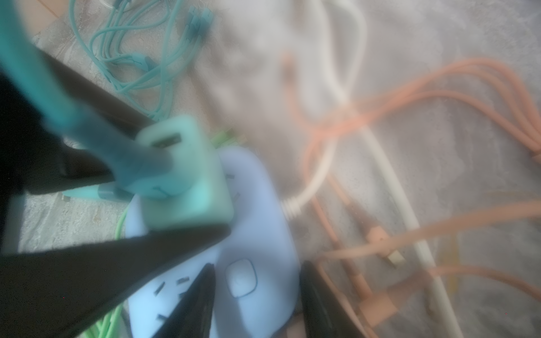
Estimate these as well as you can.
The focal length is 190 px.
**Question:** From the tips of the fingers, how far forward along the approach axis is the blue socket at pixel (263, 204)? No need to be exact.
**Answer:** 0.02 m

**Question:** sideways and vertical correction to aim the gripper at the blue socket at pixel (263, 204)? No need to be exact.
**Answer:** Right by 0.00 m / up by 0.02 m

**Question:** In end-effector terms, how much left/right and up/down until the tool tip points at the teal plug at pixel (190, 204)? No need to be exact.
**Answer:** Left by 0.02 m / up by 0.05 m

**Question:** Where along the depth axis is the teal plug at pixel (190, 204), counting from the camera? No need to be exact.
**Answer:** 0.07 m

